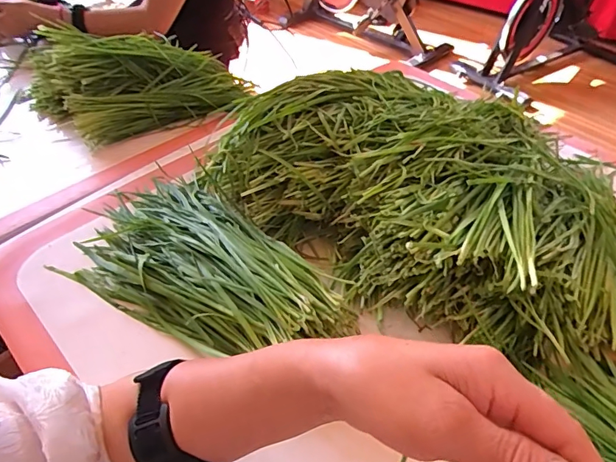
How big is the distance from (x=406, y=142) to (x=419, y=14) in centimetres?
247.1

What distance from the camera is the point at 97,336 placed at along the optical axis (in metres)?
0.467

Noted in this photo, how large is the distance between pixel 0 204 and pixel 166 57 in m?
0.337

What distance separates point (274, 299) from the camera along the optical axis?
404 mm

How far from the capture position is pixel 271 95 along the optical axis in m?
0.564

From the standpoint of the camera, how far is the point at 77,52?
0.654 meters

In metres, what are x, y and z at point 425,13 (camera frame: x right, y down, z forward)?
(0.681, -1.265, 2.625)

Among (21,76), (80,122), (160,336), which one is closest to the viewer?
(160,336)

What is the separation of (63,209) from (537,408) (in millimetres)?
566

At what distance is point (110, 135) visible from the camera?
665 mm

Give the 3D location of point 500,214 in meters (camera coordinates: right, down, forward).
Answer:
(0.188, -0.016, 0.441)

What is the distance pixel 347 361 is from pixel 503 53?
237.3 cm

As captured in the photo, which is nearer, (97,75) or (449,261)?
(449,261)

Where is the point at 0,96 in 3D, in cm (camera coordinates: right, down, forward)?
(-52.9, -23.2, 77.6)

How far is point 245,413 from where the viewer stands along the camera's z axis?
0.859ft

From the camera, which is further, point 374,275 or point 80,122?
point 80,122

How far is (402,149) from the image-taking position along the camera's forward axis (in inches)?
19.88

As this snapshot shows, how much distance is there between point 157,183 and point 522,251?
0.448 m

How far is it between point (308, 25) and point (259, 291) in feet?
8.446

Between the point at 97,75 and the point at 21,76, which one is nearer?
the point at 97,75

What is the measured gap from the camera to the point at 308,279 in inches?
17.26

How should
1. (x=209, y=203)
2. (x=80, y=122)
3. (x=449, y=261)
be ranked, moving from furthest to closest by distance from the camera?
(x=80, y=122) → (x=209, y=203) → (x=449, y=261)

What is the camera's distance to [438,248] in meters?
0.418
